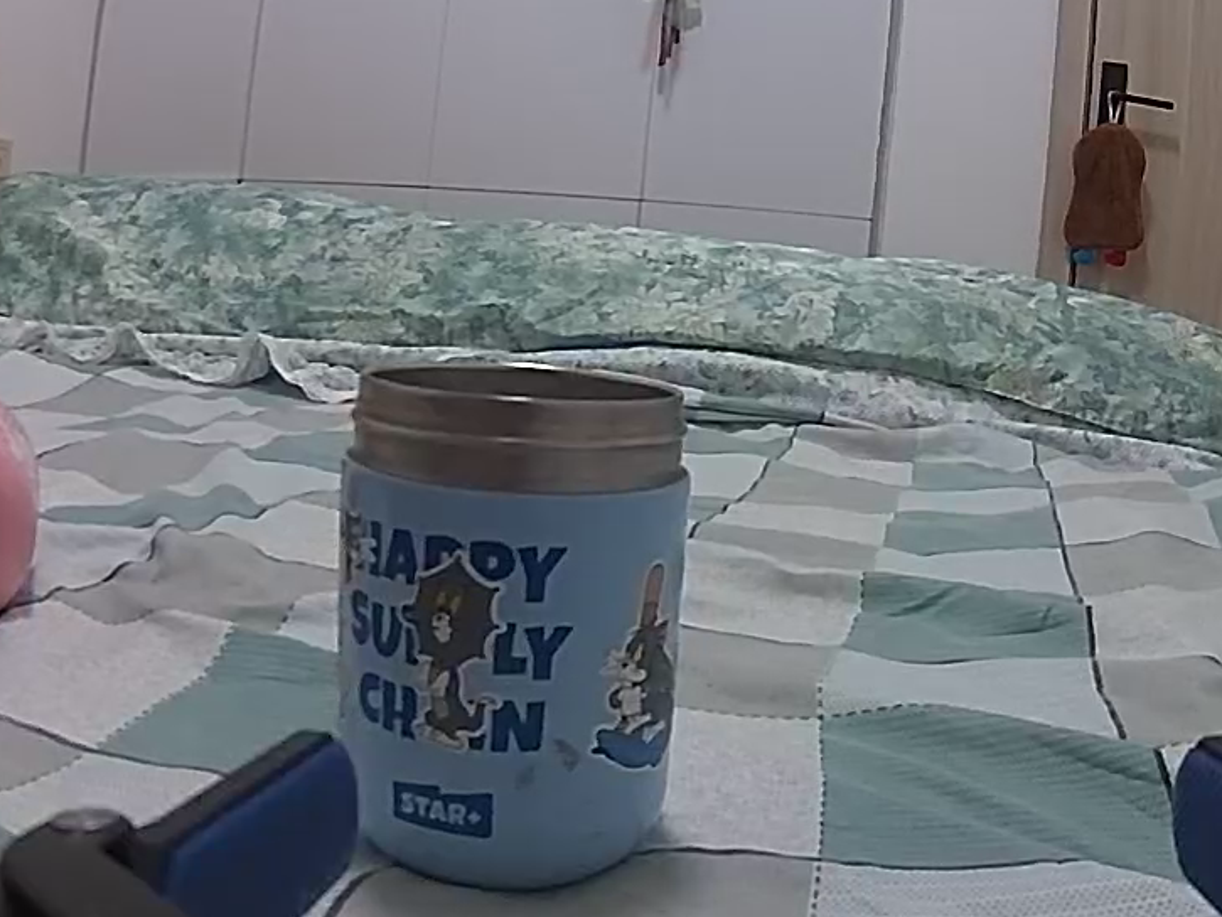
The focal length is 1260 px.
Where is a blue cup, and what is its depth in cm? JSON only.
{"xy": [518, 506], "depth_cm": 25.6}
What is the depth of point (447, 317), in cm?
113.7
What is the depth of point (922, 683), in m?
0.435
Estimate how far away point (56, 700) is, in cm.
32.7
